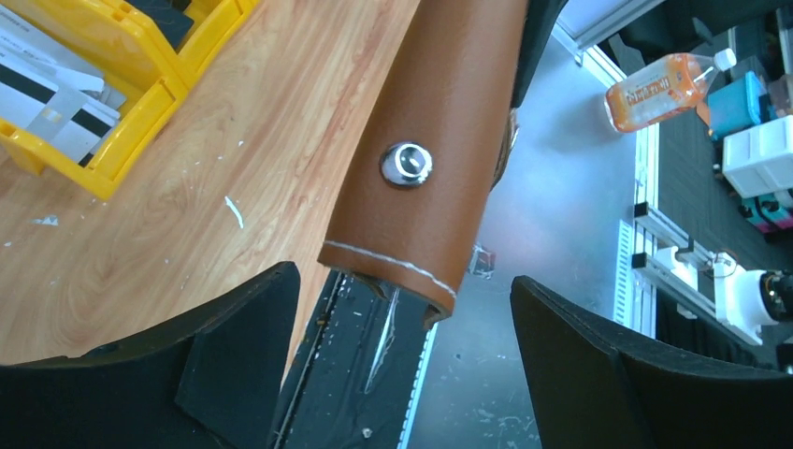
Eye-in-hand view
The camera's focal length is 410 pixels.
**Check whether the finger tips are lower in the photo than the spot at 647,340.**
No

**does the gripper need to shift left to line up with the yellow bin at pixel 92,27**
Yes

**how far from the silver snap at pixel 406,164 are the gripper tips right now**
6.1 centimeters

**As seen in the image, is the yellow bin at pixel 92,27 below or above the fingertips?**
Above

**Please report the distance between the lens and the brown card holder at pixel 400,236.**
9.8 centimeters

